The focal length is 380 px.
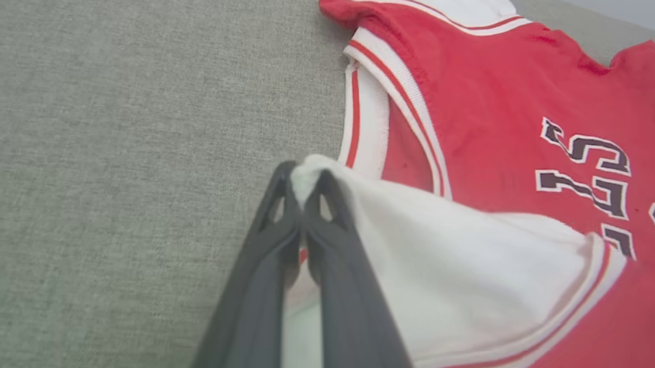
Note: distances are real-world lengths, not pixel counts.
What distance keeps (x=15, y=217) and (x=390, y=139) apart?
164 millimetres

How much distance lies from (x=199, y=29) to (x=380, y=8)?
10.7 cm

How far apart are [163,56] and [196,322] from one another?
0.439 ft

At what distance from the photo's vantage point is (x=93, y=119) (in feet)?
0.554

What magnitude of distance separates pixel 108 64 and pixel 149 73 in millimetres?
21

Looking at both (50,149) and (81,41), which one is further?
(81,41)

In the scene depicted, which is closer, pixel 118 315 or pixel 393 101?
pixel 118 315

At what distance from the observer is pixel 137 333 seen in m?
0.138

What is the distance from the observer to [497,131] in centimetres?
21.3

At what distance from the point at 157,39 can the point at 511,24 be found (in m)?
0.243

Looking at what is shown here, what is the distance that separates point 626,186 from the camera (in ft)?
0.744

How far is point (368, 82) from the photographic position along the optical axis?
21.1 cm

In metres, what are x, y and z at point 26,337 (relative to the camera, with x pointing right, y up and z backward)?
(-0.101, -0.052, -0.129)

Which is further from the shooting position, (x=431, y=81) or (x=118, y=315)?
(x=431, y=81)

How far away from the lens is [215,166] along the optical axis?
0.172 m

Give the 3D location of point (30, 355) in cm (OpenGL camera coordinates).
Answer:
(-9.8, -5.7, -12.7)

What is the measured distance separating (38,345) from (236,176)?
0.092 m

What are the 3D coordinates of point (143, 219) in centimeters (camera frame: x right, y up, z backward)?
(-7.4, -1.4, -15.4)

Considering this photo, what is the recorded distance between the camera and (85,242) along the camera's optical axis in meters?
0.145

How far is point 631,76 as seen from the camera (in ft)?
0.906

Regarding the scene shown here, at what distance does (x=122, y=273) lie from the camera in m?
0.144

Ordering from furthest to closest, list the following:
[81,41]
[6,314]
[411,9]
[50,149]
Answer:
1. [411,9]
2. [81,41]
3. [50,149]
4. [6,314]

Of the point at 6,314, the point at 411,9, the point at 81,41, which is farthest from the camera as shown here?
the point at 411,9
